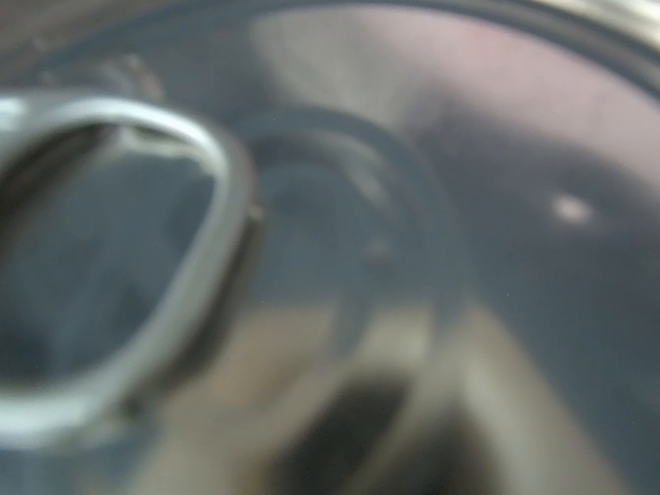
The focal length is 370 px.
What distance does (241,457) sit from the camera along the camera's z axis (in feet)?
0.478

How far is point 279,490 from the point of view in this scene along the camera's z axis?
78 millimetres

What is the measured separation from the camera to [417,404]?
0.499 ft

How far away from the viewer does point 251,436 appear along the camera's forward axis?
15.0 cm

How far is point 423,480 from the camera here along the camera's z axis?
0.138 m

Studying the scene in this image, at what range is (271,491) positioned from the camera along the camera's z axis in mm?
73

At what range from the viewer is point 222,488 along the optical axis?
0.140m
